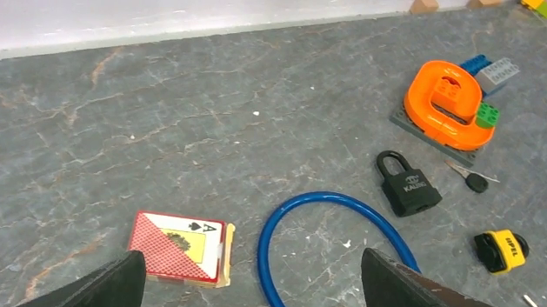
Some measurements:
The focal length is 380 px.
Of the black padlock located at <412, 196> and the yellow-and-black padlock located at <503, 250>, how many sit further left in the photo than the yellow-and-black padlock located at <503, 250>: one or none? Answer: one
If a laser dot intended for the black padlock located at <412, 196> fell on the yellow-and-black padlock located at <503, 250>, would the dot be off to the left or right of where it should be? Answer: right
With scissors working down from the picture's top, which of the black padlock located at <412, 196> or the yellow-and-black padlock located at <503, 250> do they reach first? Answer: the black padlock
